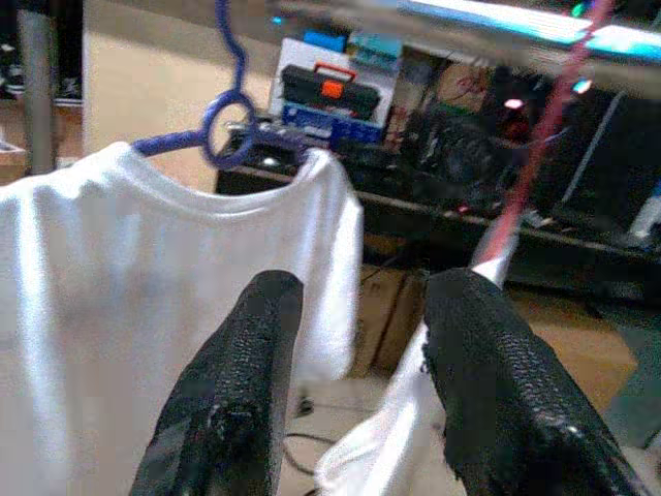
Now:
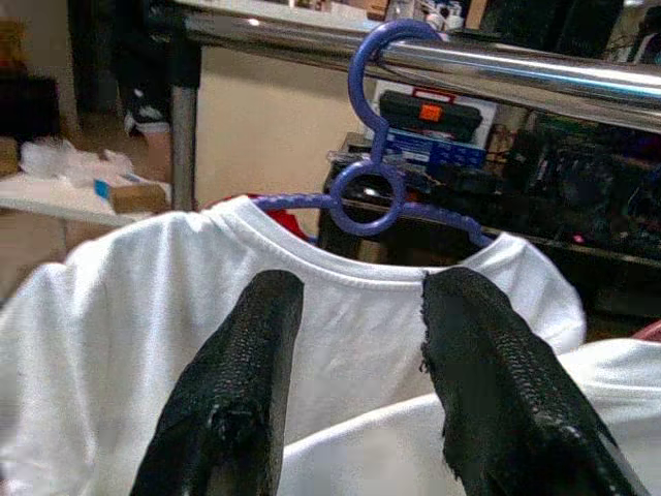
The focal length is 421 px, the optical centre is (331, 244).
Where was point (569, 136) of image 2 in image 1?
[455, 117]
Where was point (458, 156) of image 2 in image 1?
[358, 133]
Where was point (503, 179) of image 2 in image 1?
[396, 153]
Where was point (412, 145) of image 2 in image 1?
[314, 120]
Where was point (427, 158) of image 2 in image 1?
[328, 133]
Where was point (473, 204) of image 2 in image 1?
[372, 178]
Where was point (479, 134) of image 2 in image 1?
[378, 114]
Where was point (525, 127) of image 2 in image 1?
[419, 109]
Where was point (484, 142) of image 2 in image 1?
[383, 121]
